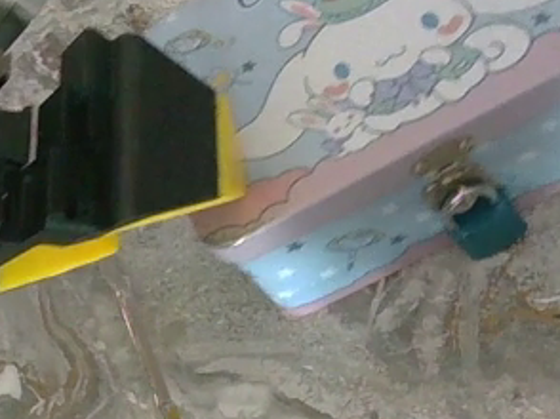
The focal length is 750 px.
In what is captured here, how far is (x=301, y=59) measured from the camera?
26.7 centimetres

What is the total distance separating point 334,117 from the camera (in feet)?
0.83

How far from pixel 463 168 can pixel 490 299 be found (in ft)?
0.21

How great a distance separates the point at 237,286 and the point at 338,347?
58mm

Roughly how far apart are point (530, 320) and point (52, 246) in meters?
0.17

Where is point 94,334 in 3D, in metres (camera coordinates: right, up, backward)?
(-0.091, -0.061, -0.356)

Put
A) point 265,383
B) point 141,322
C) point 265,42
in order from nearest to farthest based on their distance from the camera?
point 265,42
point 265,383
point 141,322

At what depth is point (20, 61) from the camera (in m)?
0.49

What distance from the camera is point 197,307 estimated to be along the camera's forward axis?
1.117ft

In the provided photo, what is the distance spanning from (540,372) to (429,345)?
0.131 feet

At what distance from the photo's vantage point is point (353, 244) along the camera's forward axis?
0.911ft

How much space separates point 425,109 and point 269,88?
5.7cm

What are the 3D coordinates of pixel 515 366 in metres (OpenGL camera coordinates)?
(0.083, -0.056, -0.277)

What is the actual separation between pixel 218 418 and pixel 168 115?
149mm

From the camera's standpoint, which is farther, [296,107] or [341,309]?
[341,309]

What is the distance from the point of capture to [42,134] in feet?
0.70

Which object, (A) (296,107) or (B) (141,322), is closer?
(A) (296,107)

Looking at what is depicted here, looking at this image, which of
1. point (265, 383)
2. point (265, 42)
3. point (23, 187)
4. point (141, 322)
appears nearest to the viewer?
point (23, 187)

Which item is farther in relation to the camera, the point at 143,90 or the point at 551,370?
the point at 551,370

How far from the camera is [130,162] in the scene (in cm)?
20.1

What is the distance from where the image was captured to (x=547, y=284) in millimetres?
287

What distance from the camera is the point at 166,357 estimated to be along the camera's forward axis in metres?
0.33

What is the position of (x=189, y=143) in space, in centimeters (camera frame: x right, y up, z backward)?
(-2.7, 1.9, -21.8)
